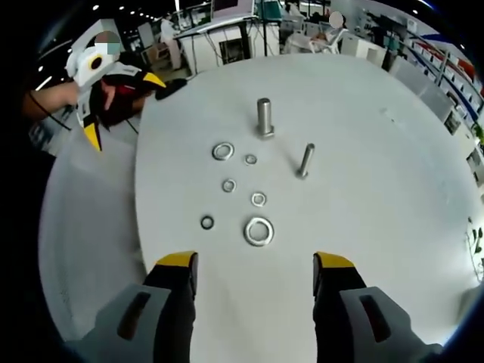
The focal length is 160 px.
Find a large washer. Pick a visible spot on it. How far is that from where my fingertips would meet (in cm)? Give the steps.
Where the fingertips would meet: pixel (252, 258), depth ≈ 12.5 cm
Large washer: pixel (259, 231), depth ≈ 18.3 cm
Ahead = object depth − fingertip depth = 18.3 − 12.5 = 5.8 cm
Right of the fingertips ≈ 1.0 cm
Down from the fingertips ≈ -0.8 cm
Total distance = √(ahead² + right² + down²) = √(5.8² + 1.0² + (-0.8)²) = 5.9 cm
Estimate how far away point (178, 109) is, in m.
0.330
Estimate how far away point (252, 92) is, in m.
0.325
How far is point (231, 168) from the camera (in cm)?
22.9
